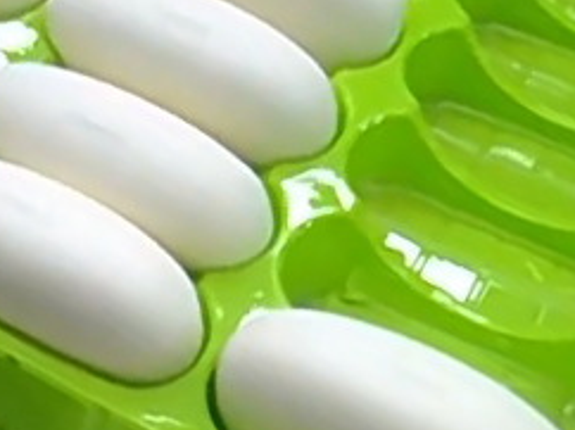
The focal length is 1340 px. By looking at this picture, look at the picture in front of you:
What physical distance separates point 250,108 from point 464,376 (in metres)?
0.075

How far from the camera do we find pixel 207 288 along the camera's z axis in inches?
10.52

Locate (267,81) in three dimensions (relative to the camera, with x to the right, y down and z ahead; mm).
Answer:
(-4, -28, 282)

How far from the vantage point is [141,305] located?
9.78 inches

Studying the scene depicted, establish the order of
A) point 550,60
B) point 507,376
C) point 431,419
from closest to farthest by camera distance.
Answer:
1. point 431,419
2. point 507,376
3. point 550,60

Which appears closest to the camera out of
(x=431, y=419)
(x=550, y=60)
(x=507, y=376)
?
(x=431, y=419)

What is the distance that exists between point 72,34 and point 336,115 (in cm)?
6.0

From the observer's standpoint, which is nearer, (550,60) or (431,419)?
(431,419)

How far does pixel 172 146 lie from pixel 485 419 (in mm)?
80

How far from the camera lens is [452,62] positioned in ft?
1.028

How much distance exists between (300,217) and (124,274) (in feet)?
0.158

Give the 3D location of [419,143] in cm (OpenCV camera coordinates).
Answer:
(2.9, -1.6, 30.0)

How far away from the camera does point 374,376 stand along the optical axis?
244 millimetres

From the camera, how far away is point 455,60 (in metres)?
0.314

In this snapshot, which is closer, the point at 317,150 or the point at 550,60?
the point at 317,150

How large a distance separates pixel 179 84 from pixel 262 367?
64 mm

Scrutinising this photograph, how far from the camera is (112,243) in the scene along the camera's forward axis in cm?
24.4

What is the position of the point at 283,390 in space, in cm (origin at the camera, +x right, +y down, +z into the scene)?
(-0.1, 3.2, 24.8)

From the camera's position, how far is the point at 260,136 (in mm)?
287

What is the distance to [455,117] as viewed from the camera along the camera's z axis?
32.8 centimetres

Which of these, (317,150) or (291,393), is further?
(317,150)

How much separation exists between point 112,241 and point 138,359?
24 millimetres

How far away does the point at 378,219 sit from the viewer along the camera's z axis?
0.312m
